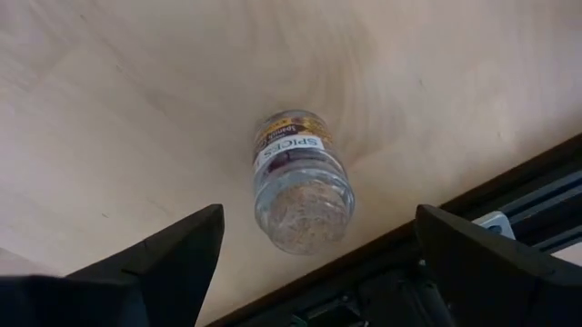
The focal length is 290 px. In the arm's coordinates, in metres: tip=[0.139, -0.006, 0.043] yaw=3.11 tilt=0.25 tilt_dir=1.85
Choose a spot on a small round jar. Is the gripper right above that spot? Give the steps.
Small round jar: at (300, 178)
Spot straight below the gripper: (320, 213)
Offset right in the image ≈ -0.007 m
Offset up in the image ≈ 0.015 m
Image right, in the arm's axes = (cos(yaw), sin(yaw)) = (cos(3.11), sin(3.11)) = (-1.000, 0.032)
Image up, in the arm's axes = (-sin(yaw), cos(yaw)) = (-0.032, -1.000)
Move = offset right × image right + offset up × image up = -0.007 × (-1.000, 0.032) + 0.015 × (-0.032, -1.000) = (0.007, -0.015) m
Target = tip + move = (0.139, -0.006) + (0.007, -0.015) = (0.146, -0.021) m
Distance to move = √(0.007² + (-0.015)²) = 0.017 m
Lined up (within 0.02 m)? 0.017 < 0.02, so yes
